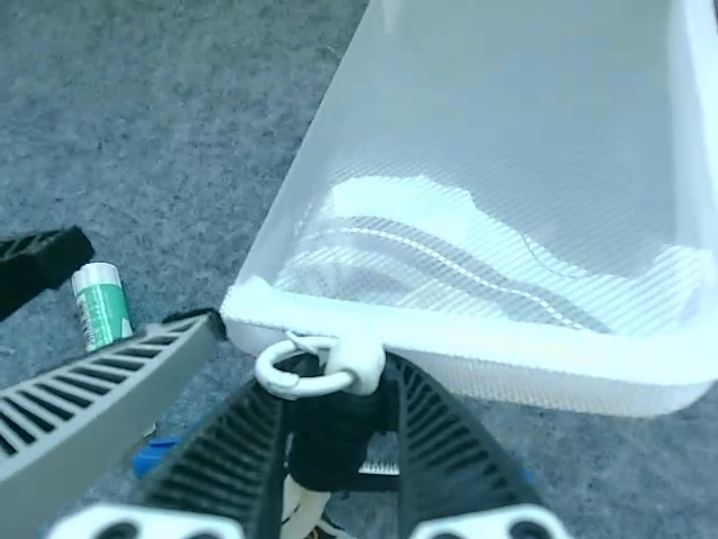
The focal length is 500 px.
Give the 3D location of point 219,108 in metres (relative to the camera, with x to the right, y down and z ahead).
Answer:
(-0.077, -0.082, 0.259)

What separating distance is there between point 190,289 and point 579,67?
0.187m

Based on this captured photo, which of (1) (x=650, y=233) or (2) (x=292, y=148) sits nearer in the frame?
(1) (x=650, y=233)

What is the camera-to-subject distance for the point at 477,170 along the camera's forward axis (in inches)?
6.97

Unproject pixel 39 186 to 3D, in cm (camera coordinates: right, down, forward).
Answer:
(-17.9, -4.5, 27.5)

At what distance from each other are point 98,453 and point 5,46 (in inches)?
13.54

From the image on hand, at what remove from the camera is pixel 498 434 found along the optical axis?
7.02 inches

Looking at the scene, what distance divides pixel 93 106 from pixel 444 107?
0.671ft

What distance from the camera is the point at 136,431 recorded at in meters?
0.097

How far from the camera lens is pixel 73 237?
14.5cm

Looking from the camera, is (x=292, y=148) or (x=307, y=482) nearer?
(x=307, y=482)

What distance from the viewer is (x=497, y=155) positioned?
0.587 feet

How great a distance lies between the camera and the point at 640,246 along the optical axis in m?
0.155

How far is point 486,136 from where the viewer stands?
184 mm

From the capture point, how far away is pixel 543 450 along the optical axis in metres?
0.173

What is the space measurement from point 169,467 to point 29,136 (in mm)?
283

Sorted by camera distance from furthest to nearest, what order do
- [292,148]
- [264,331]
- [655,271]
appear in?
[292,148], [655,271], [264,331]
